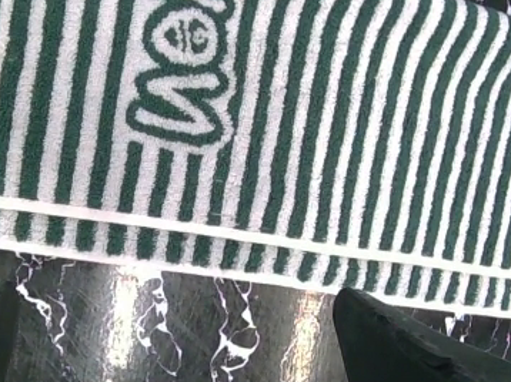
I'd like the distance from the camera to the striped towel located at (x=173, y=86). [meters] Answer in JSON.
=> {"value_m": 0.288}
In the left-right direction, how far is the striped towel from the fingers in meters? Answer in JSON. Positive means right.
=> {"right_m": -0.004}
